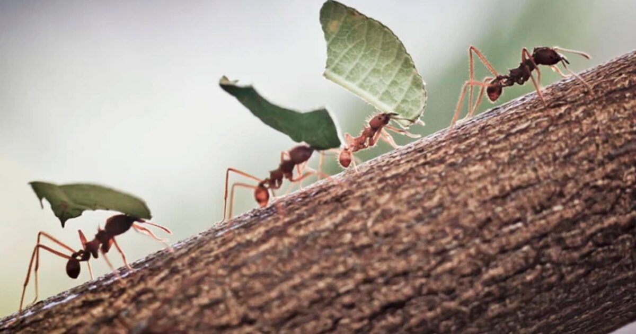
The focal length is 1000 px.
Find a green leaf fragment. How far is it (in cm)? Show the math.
Pixel: (287, 118)
Opposite edges: (219, 84), (339, 142)
Span in pixels = √((339 - 219)² + (142 - 84)²) = 133 px
Real span ≈ 1.2 cm
Distance from the camera = focal length · real span / span in pixels = 1000 · 1.2 / 133 = 9.0 cm
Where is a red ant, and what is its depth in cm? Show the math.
Pixel: (91, 247)
Opposite edges: (27, 273), (161, 226)
Span in pixels = √((161 - 27)² + (273 - 226)²) = 142 px
Real span ≈ 1.4 cm
Distance from the camera = focal length · real span / span in pixels = 1000 · 1.4 / 142 = 9.9 cm
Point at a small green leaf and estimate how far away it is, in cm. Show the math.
Pixel: (88, 200)
Opposite edges: (36, 194), (149, 209)
Span in pixels = √((149 - 36)² + (209 - 194)²) = 114 px
Real span ≈ 1.0 cm
Distance from the camera = focal length · real span / span in pixels = 1000 · 1.0 / 114 = 8.8 cm
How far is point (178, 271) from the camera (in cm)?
8.5
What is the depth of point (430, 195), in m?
0.09
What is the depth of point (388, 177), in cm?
8.7
